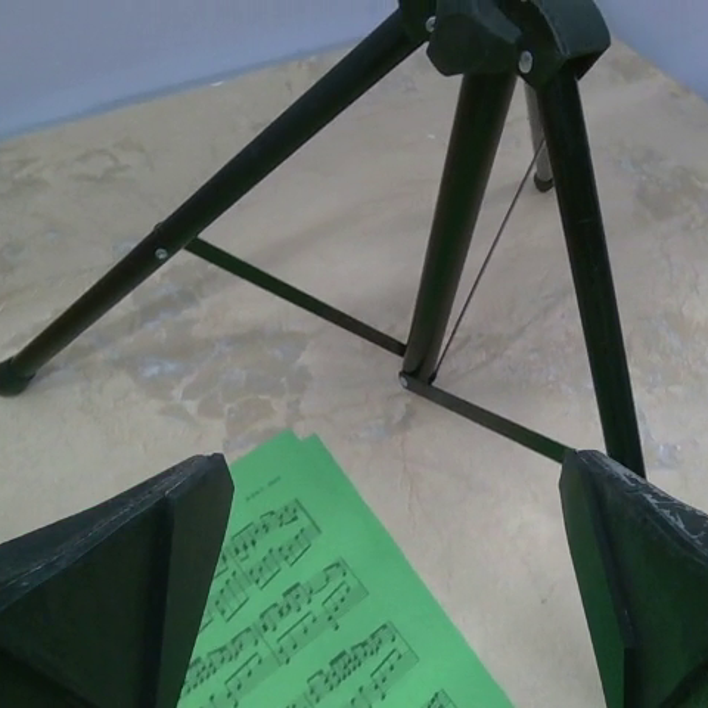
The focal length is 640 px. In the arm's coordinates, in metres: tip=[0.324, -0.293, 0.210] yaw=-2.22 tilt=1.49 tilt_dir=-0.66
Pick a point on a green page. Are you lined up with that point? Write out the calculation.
Green page: pixel (326, 633)
Spot straight below the gripper: (357, 658)
Gap right in the image ≈ -0.016 m
Gap up in the image ≈ 0.011 m
Image right, in the arm's axes = (cos(yaw), sin(yaw)) = (cos(-2.22), sin(-2.22)) = (-0.605, -0.797)
Image up, in the arm's axes = (-sin(yaw), cos(yaw)) = (0.797, -0.605)
Move = gap right × image right + gap up × image up = -0.016 × (-0.605, -0.797) + 0.011 × (0.797, -0.605) = (0.018, 0.006) m
New position = tip + move = (0.324, -0.293) + (0.018, 0.006) = (0.342, -0.287) m
Distance to move = √(0.018² + 0.006²) = 0.019 m
Lined up (within 0.02 m)? 0.019 < 0.02, so yes
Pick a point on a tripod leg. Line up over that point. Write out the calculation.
Tripod leg: pixel (382, 50)
Spot straight below the gripper: (357, 658)
Gap right in the image ≈ -0.012 m (measured parallel to the ground, though from here the point appears right of the landing spot)
Gap up in the image ≈ 0.128 m
Image right, in the arm's axes = (cos(yaw), sin(yaw)) = (cos(-2.22), sin(-2.22)) = (-0.605, -0.797)
Image up, in the arm's axes = (-sin(yaw), cos(yaw)) = (0.797, -0.605)
Move = gap right × image right + gap up × image up = -0.012 × (-0.605, -0.797) + 0.128 × (0.797, -0.605) = (0.109, -0.068) m
New position = tip + move = (0.324, -0.293) + (0.109, -0.068) = (0.433, -0.361) m
Distance to move = √(0.109² + (-0.068)²) = 0.128 m
Already lined up (within 0.02 m)? 0.128 ≥ 0.02, so no
